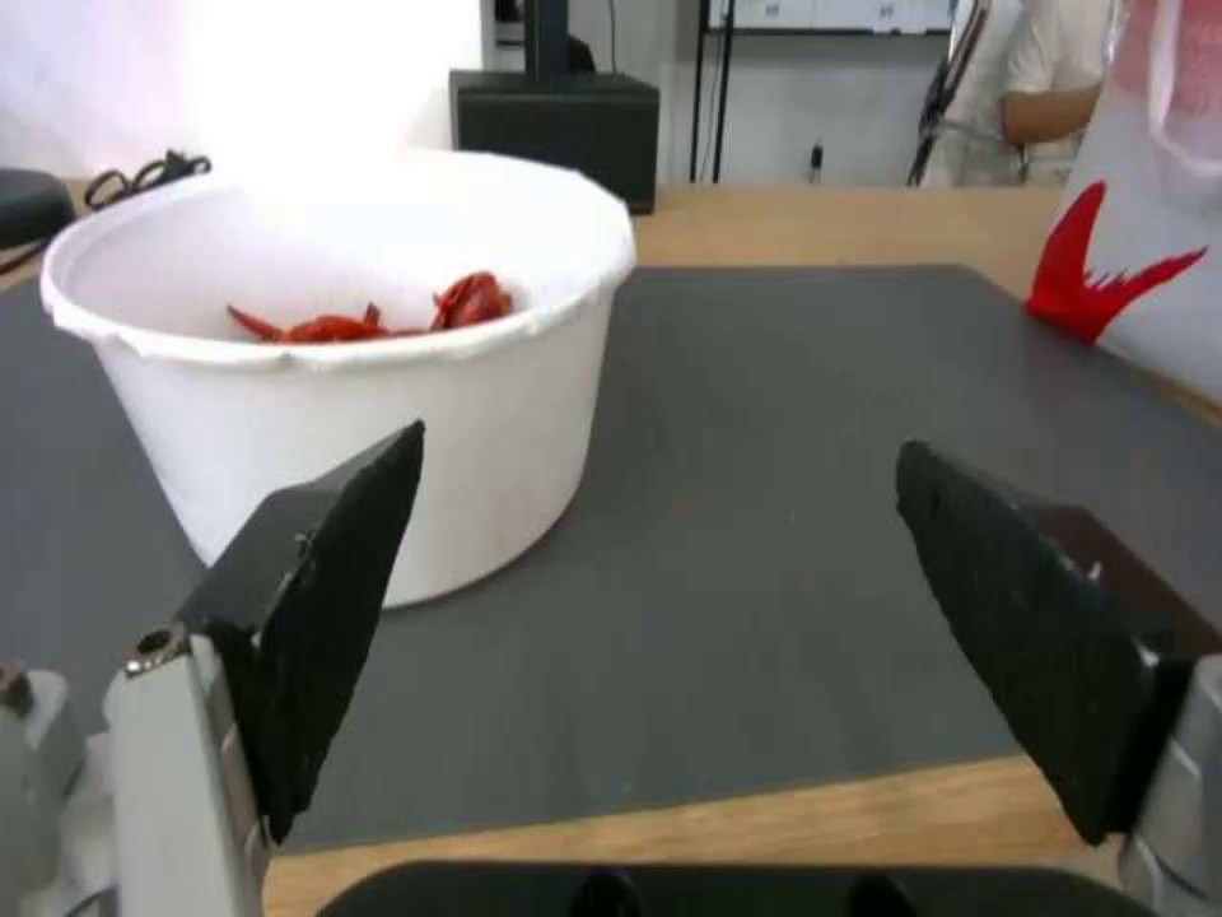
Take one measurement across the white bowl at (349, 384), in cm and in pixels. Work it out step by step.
Real size ≈ 17.5 cm
Edge pixels: (125, 407), (601, 359)
Apparent size = sqrt((601 - 125)^2 + (407 - 359)^2) = 478 px
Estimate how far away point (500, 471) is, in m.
0.242
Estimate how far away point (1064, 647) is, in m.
0.085
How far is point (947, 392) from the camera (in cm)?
39.3
